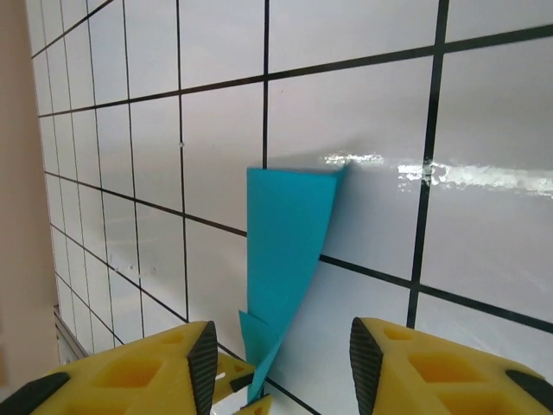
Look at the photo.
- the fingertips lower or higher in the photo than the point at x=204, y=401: Higher.
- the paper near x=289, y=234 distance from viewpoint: 20.3 cm.
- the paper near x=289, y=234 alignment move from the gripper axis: 0.6 cm to the right, then 3.1 cm down.
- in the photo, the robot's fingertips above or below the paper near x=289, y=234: Below.
